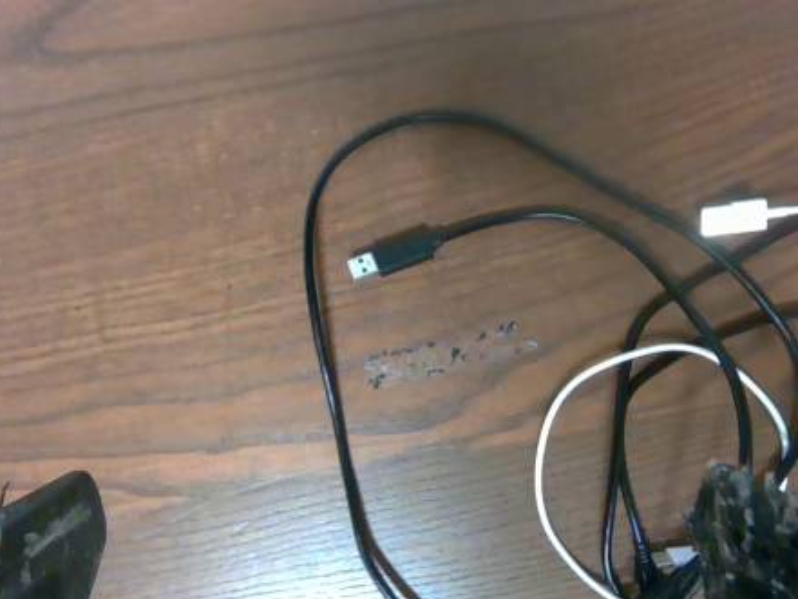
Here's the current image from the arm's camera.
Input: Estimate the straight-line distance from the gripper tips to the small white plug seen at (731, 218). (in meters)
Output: 0.249
